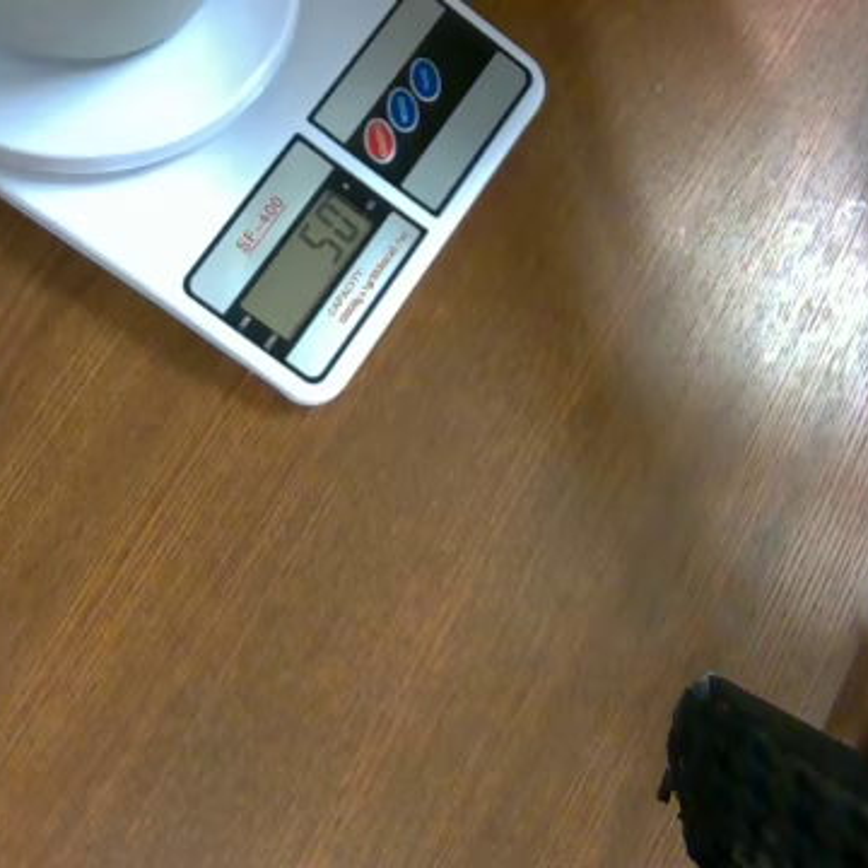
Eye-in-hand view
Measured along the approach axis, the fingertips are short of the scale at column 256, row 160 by 0.206 metres.
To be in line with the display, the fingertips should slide 0.004 metres right.
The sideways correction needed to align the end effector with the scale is 0.021 metres left.
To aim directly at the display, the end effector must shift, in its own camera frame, up.
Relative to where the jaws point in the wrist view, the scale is 0.039 metres up.
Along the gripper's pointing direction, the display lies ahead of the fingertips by 0.197 metres.
